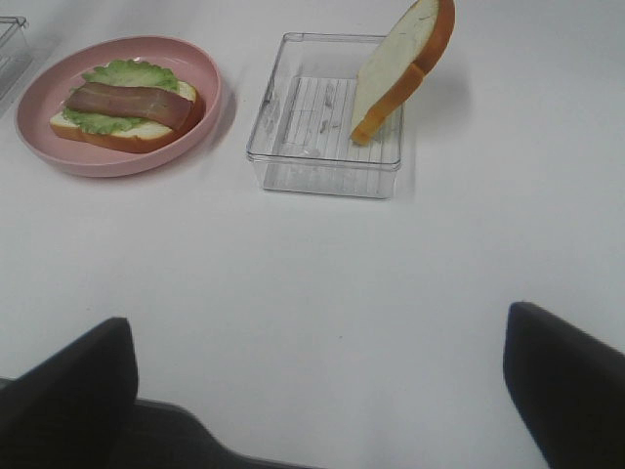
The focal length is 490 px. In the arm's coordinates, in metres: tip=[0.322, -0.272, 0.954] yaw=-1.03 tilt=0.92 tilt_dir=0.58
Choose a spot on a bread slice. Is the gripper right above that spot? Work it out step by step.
Bread slice: at (408, 53)
Going straight down, the gripper lands at: (324, 452)
Gap right in the image ≈ 0.079 m
Gap up in the image ≈ 0.301 m
Image right, in the arm's axes = (cos(yaw), sin(yaw)) = (cos(-1.03), sin(-1.03)) = (0.515, -0.857)
Image up, in the arm's axes = (-sin(yaw), cos(yaw)) = (0.857, 0.515)
Move = gap right * image right + gap up * image up = 0.079 * (0.515, -0.857) + 0.301 * (0.857, 0.515) = (0.299, 0.087) m
Target = tip + move = (0.322, -0.272) + (0.299, 0.087) = (0.621, -0.185) m
Length of the move = sqrt(0.299^2 + 0.087^2) = 0.311 m
Lined up (within 0.02 m)? 0.311 >= 0.02, so no
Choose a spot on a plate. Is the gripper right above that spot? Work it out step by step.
Plate: at (79, 158)
Going straight down, the gripper lands at: (324, 452)
Gap right in the image ≈ -0.233 m
Gap up in the image ≈ 0.265 m
Image right, in the arm's axes = (cos(yaw), sin(yaw)) = (cos(-1.03), sin(-1.03)) = (0.515, -0.857)
Image up, in the arm's axes = (-sin(yaw), cos(yaw)) = (0.857, 0.515)
Move = gap right * image right + gap up * image up = -0.233 * (0.515, -0.857) + 0.265 * (0.857, 0.515) = (0.107, 0.336) m
Target = tip + move = (0.322, -0.272) + (0.107, 0.336) = (0.429, 0.064) m
Length of the move = sqrt(0.107^2 + 0.336^2) = 0.353 m
Lined up (within 0.02 m)? 0.353 >= 0.02, so no
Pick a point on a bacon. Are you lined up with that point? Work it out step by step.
Bacon: at (163, 106)
Going straight down, the gripper lands at: (324, 452)
Gap right in the image ≈ -0.148 m
Gap up in the image ≈ 0.303 m
Image right, in the arm's axes = (cos(yaw), sin(yaw)) = (cos(-1.03), sin(-1.03)) = (0.515, -0.857)
Image up, in the arm's axes = (-sin(yaw), cos(yaw)) = (0.857, 0.515)
Move = gap right * image right + gap up * image up = -0.148 * (0.515, -0.857) + 0.303 * (0.857, 0.515) = (0.183, 0.283) m
Target = tip + move = (0.322, -0.272) + (0.183, 0.283) = (0.505, 0.011) m
Length of the move = sqrt(0.183^2 + 0.283^2) = 0.337 m
Lined up (within 0.02 m)? 0.337 >= 0.02, so no
